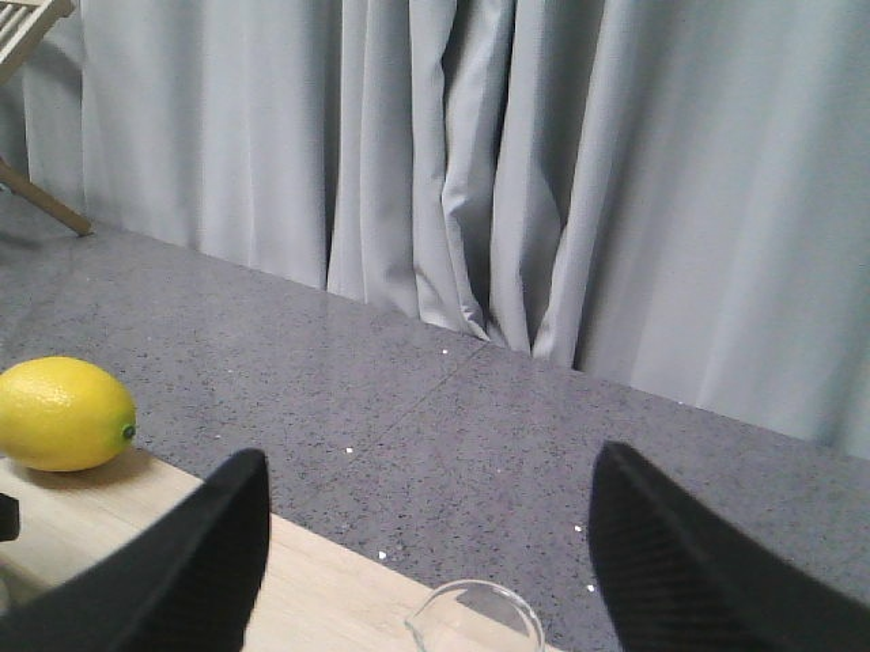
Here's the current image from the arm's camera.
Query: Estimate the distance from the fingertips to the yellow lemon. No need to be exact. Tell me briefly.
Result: Around 32 cm, I'd say.
